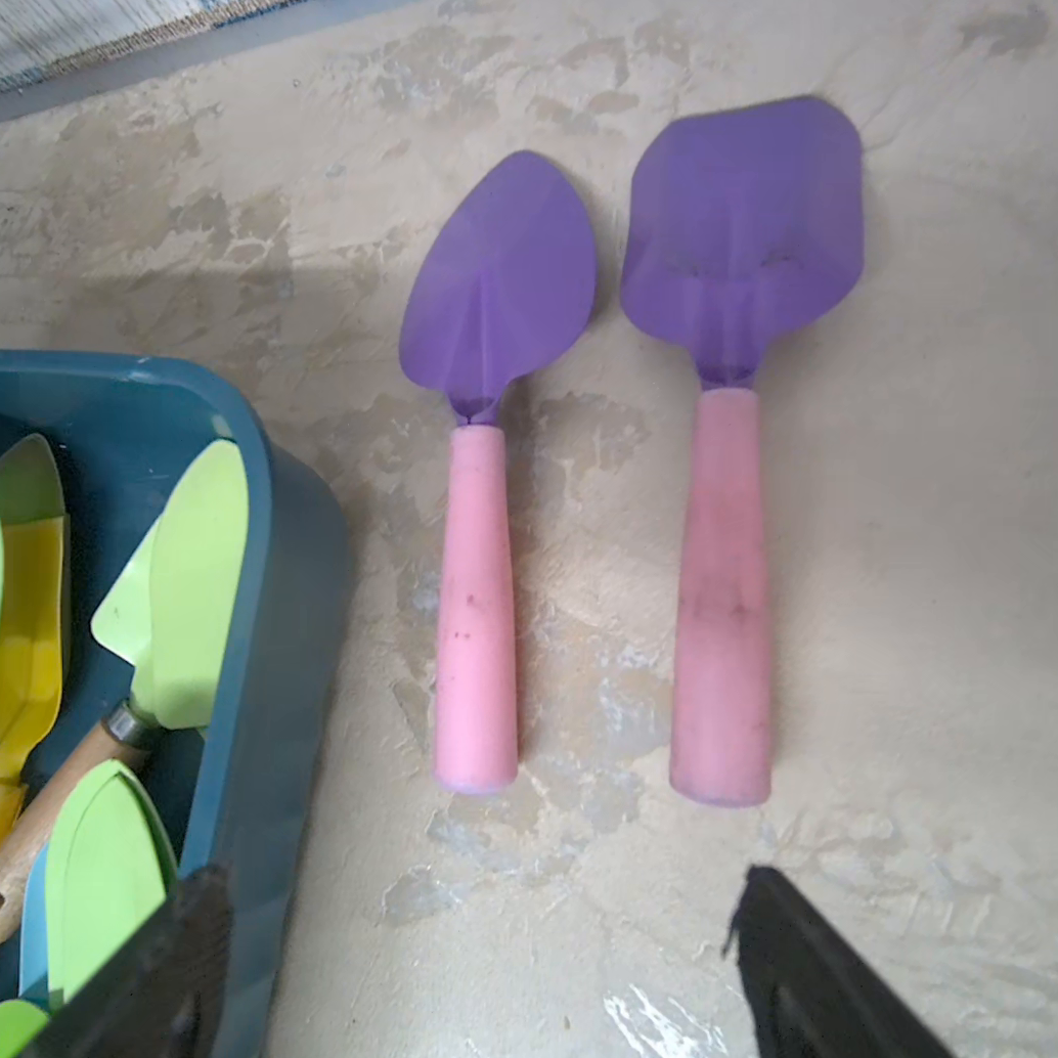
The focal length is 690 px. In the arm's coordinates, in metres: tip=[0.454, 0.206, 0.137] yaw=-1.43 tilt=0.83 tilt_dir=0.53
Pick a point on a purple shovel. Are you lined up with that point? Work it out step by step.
Purple shovel: at (745, 248)
Spot straight below the gripper: (643, 830)
Offset right in the image: about 0.043 m
Offset up in the image: about 0.147 m
Image right, in the arm's axes = (cos(yaw), sin(yaw)) = (cos(-1.43), sin(-1.43)) = (0.140, -0.990)
Image up, in the arm's axes = (-sin(yaw), cos(yaw)) = (0.990, 0.140)
Move = offset right * image right + offset up * image up = 0.043 * (0.140, -0.990) + 0.147 * (0.990, 0.140) = (0.152, -0.022) m
Target = tip + move = (0.454, 0.206) + (0.152, -0.022) = (0.606, 0.184) m
Distance to move = sqrt(0.152^2 + (-0.022)^2) = 0.154 m
Lined up (within 0.02 m)? 0.154 >= 0.02, so no
